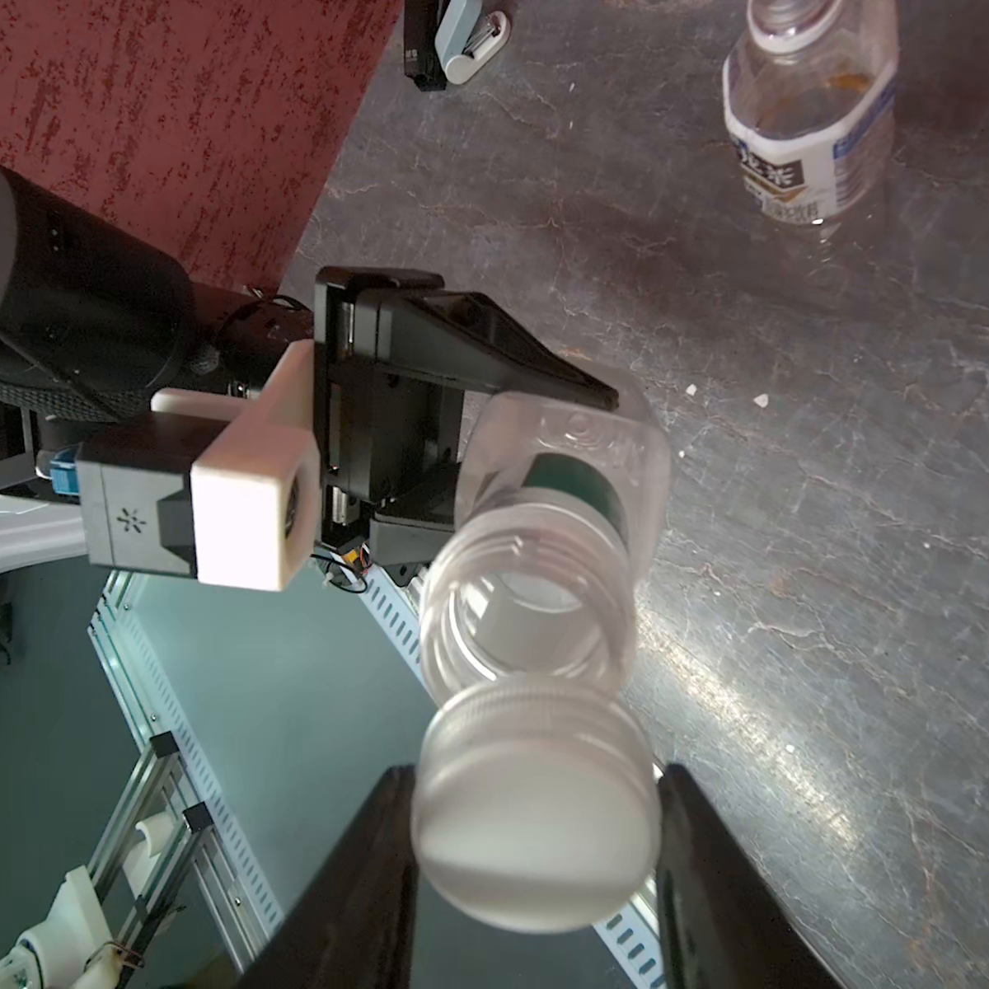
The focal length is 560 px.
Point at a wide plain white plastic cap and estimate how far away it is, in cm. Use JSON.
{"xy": [536, 808], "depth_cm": 8.1}
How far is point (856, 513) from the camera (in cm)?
34.9
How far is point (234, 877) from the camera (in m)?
0.670
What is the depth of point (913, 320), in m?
0.335
